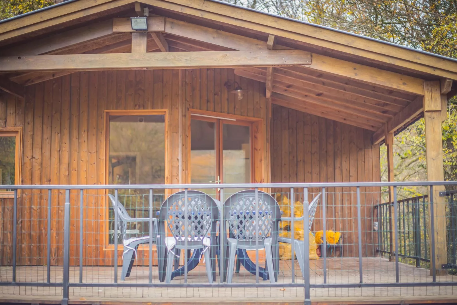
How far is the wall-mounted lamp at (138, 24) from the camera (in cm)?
552.7
